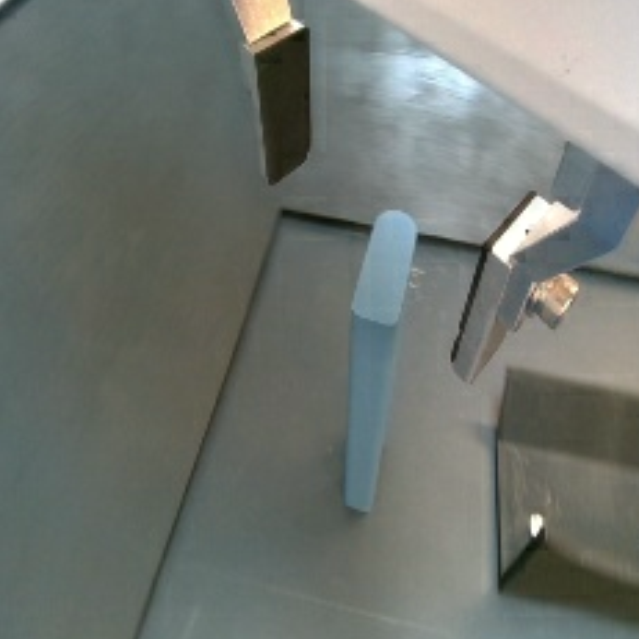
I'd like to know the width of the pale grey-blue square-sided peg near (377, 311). approximately 0.02m
